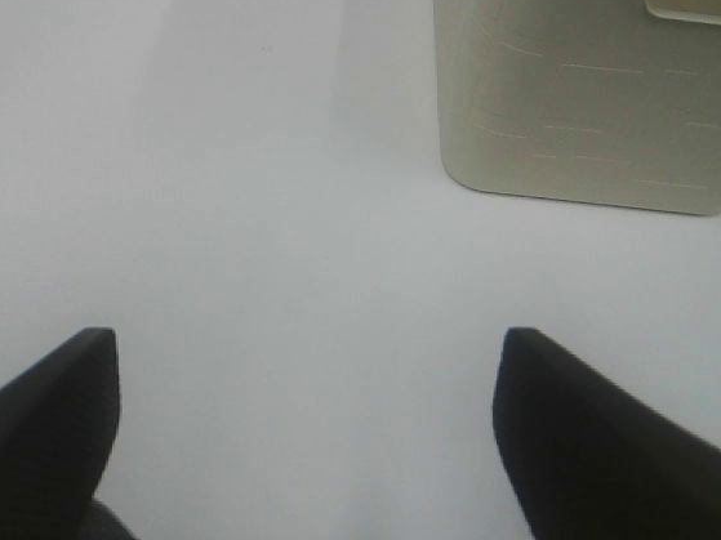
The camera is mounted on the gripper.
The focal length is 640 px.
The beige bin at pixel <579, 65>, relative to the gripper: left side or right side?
Right
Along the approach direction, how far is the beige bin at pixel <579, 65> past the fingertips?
About 0.273 m
